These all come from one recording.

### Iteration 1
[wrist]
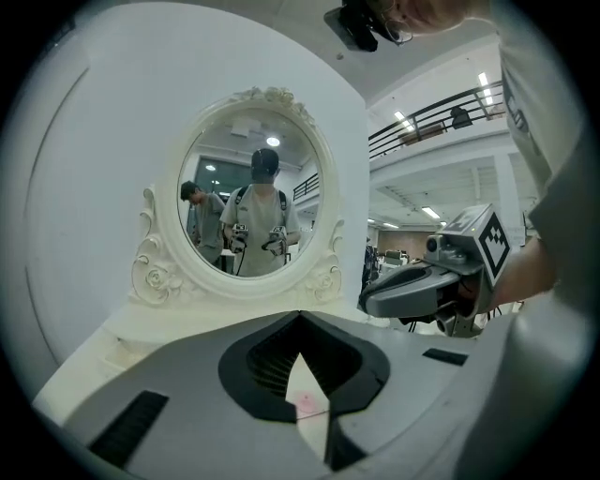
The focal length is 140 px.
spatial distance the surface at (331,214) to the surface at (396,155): 292.6 centimetres.

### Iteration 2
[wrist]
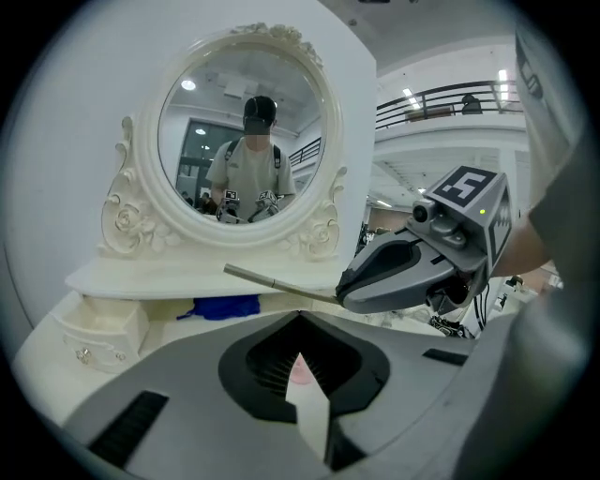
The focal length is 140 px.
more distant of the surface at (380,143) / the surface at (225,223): The surface at (380,143).
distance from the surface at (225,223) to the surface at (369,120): 71.5 centimetres.
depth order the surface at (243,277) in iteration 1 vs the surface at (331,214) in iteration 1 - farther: The surface at (331,214) in iteration 1.
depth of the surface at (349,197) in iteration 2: 49.0 centimetres.

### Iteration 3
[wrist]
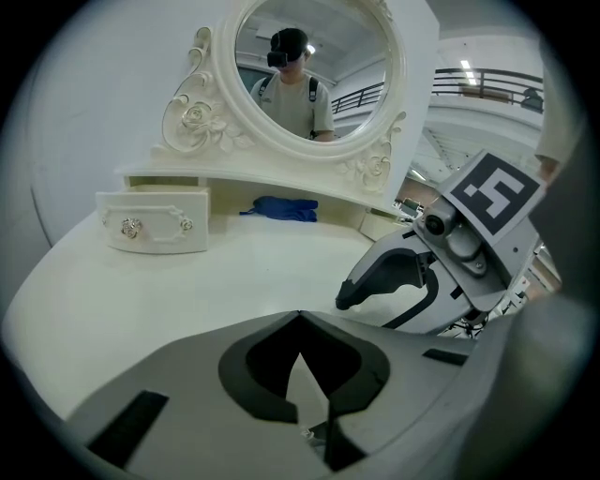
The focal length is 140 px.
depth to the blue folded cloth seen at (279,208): 32.0 centimetres.
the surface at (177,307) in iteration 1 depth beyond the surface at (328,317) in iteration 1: 19.6 centimetres.
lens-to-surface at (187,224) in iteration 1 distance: 33.5 centimetres.

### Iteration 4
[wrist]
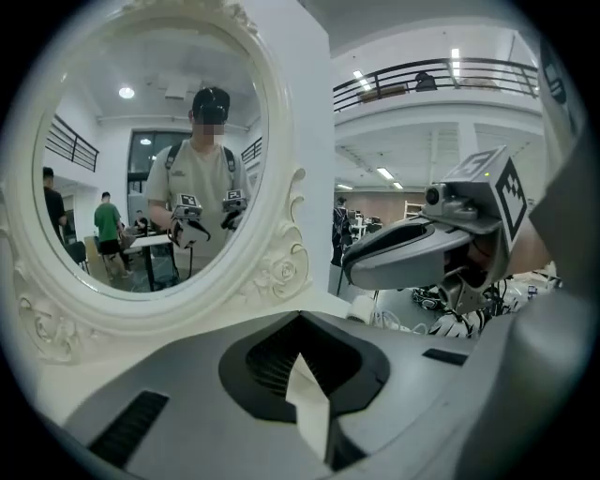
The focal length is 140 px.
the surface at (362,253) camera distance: 13.5 centimetres.
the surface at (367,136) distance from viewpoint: 218.9 centimetres.
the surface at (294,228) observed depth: 31.6 centimetres.
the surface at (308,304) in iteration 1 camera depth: 46.4 centimetres.
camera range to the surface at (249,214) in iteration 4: 25.9 centimetres.
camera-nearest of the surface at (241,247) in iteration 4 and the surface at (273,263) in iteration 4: The surface at (241,247) in iteration 4.
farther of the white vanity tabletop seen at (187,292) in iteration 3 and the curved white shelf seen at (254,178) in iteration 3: The curved white shelf.
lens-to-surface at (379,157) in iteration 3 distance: 39.0 centimetres.
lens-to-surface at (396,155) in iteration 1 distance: 223.2 centimetres.
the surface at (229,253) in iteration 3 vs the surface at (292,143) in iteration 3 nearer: The surface at (229,253) in iteration 3.
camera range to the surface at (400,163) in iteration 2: 273.4 centimetres.
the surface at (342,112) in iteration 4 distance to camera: 213.2 centimetres.
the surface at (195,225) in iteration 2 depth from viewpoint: 26.5 centimetres.
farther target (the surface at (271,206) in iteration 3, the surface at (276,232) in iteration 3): The surface at (271,206) in iteration 3.
